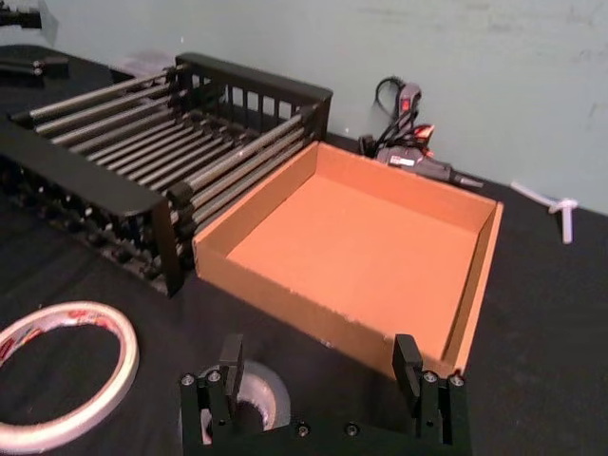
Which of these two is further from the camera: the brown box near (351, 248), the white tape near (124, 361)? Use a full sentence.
Between the brown box near (351, 248) and the white tape near (124, 361), the greater distance from the camera belongs to the brown box.

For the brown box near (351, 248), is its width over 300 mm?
No.

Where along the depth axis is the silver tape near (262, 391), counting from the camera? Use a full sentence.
The silver tape near (262, 391) is at a depth of 219 mm.

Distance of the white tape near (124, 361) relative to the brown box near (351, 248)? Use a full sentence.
A string stretched from the brown box near (351, 248) to the white tape near (124, 361) would measure 202 mm.

